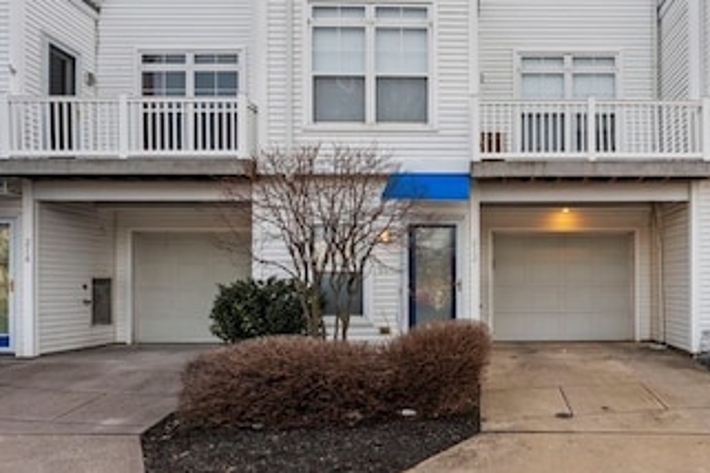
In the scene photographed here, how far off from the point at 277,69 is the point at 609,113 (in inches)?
219

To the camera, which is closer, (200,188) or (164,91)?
(200,188)

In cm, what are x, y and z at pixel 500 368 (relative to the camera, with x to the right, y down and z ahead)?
(227, 204, 1083)

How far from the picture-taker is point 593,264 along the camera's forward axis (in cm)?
1392

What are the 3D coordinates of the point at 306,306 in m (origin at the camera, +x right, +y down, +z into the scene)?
(-0.56, 0.87, 9.28)

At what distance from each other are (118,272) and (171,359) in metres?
3.11

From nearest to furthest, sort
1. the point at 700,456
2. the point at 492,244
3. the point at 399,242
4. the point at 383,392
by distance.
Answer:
1. the point at 700,456
2. the point at 383,392
3. the point at 399,242
4. the point at 492,244

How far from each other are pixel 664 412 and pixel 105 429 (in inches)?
244

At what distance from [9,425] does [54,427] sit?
54cm

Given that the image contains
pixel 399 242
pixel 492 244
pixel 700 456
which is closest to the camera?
pixel 700 456

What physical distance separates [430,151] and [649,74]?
500cm

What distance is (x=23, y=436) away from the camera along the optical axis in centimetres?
821

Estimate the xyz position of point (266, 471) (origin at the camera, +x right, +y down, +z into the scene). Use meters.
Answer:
(-0.73, 2.05, 6.52)

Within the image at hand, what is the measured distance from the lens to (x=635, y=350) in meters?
12.1

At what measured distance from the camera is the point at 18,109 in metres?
12.4

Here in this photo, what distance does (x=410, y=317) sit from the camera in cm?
1204

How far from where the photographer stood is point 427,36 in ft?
39.3

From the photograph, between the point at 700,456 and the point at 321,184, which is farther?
the point at 321,184

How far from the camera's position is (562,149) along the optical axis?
11153 mm

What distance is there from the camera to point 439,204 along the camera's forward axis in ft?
39.1

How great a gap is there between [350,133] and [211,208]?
11.2 ft

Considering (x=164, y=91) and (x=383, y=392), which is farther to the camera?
(x=164, y=91)

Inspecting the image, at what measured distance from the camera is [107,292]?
48.6 ft
